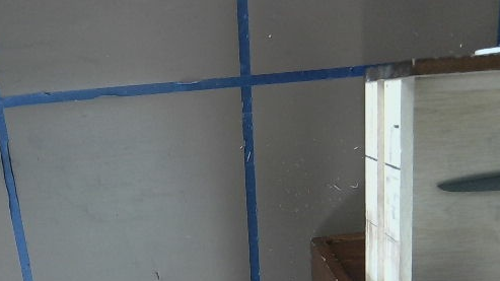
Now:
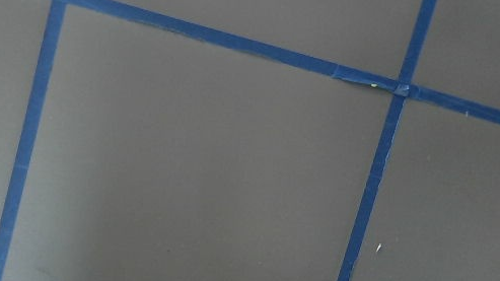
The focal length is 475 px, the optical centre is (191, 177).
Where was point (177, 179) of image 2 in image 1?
out of view
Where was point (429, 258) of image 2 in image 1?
out of view
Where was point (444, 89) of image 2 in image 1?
out of view
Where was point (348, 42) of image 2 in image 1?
out of view
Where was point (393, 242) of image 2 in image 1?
out of view
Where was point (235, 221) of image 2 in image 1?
out of view
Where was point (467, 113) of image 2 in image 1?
out of view
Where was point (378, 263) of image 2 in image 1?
out of view
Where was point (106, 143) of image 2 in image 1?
out of view
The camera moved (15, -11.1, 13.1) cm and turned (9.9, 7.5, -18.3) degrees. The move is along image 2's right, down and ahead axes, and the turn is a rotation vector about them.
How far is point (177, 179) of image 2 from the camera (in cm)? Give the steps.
In image 1: out of view, so can't triangulate
Depth by eye ≈ 32.7 cm
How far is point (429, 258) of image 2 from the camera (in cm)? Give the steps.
In image 1: out of view, so can't triangulate
Depth by eye ≈ 34.5 cm
